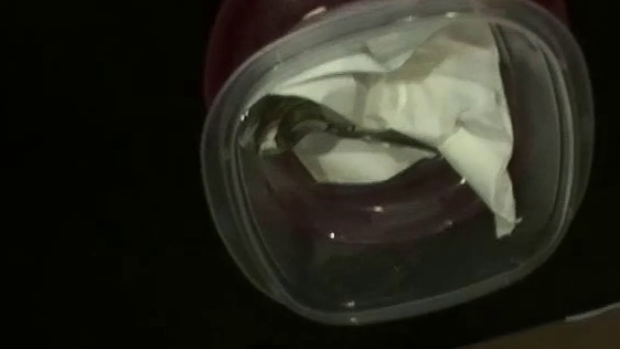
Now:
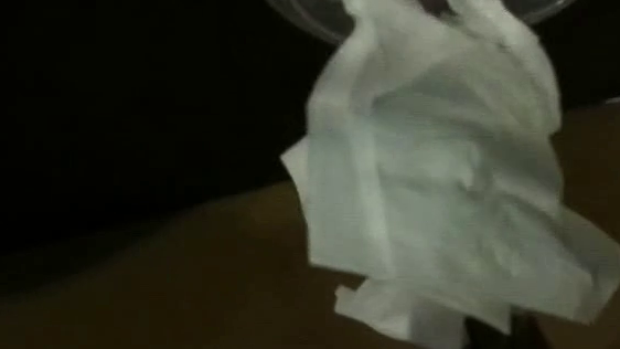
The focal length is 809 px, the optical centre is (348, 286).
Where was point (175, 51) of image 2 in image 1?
[160, 294]
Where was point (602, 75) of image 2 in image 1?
[561, 296]
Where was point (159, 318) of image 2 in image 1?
out of view
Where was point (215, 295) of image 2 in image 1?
out of view
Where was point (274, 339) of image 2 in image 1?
out of view
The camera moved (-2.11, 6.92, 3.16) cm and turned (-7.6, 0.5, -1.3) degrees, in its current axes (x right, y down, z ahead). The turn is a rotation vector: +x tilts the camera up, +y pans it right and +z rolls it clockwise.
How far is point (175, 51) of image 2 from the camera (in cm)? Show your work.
In image 1: (160, 294)
Lens distortion: small
With the camera's turn undone = (160, 294) rotated by (7.6, -0.5, 1.3) degrees = (152, 182)
Disparity in y = 182 - 51 = 131 px
Pixels from centre = 182 - 286 = -104 px
Depth = (focal length * move down - pixels from centre * move ahead) / disparity = (809 * 6.92 - (-104) * 3.16) / 131 = (5598.28 - (-328.64)) / 131 = 5926.92 / 131 = 45.2 cm
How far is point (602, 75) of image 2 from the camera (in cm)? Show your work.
In image 1: (561, 296)
Lens distortion: small
With the camera's turn undone = (561, 296) rotated by (7.6, -0.5, 1.3) degrees = (556, 193)
Disparity in y = 193 - 75 = 118 px
Pixels from centre = 193 - 286 = -93 px
Depth = (focal length * move down - pixels from centre * move ahead) / disparity = (809 * 6.92 - (-93) * 3.16) / 118 = (5598.28 - (-293.88)) / 118 = 5892.16 / 118 = 49.9 cm
